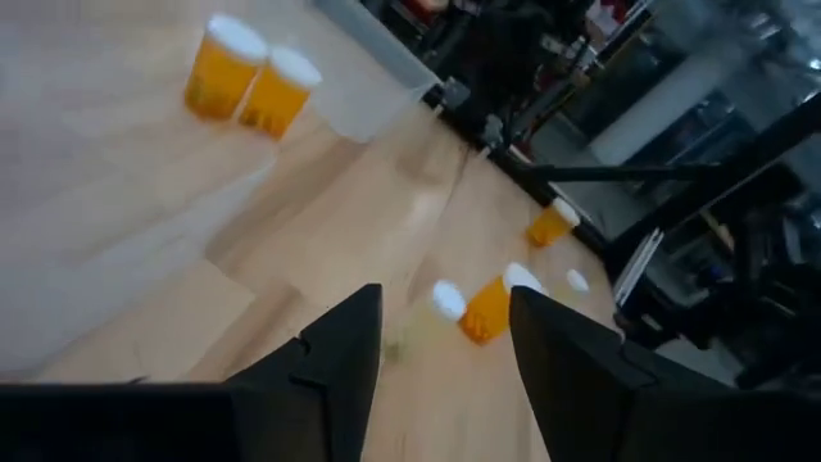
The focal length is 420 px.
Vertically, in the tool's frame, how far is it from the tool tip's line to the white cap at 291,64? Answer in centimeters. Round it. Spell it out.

up: seven centimetres

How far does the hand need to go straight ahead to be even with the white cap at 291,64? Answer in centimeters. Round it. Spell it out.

twenty-six centimetres

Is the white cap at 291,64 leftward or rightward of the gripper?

left

